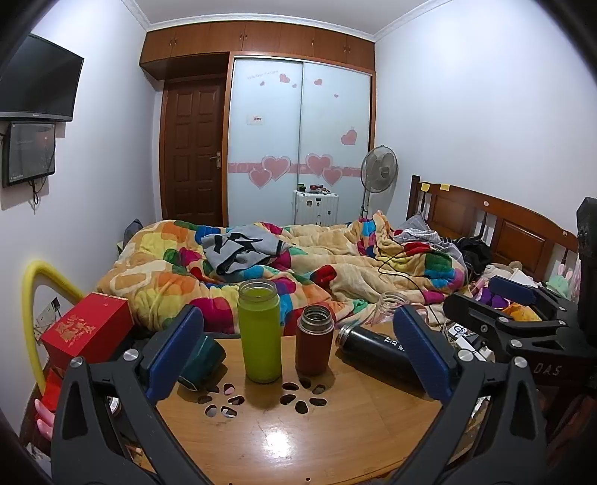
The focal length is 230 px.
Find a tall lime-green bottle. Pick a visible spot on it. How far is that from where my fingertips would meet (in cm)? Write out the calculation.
Where the fingertips would meet: at (298, 301), depth ≈ 13.1 cm
Tall lime-green bottle: at (260, 332), depth ≈ 30.4 cm
Forward = object depth - fingertip depth = 30.4 - 13.1 = 17.3 cm
Right of the fingertips ≈ -5.4 cm
Down from the fingertips ≈ 9.4 cm
Distance = sqrt(forward^2 + right^2 + down^2) = sqrt(17.3^2 + (-5.4)^2 + 9.4^2) = 20.4 cm
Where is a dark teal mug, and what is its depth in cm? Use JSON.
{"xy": [205, 358], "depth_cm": 31.6}
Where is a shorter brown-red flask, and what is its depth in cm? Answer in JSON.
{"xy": [314, 341], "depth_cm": 33.5}
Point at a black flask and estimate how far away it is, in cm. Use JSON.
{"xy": [373, 354], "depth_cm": 35.9}
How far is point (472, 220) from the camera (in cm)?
114.4
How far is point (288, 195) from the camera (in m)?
2.310
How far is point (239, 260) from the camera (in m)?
0.855
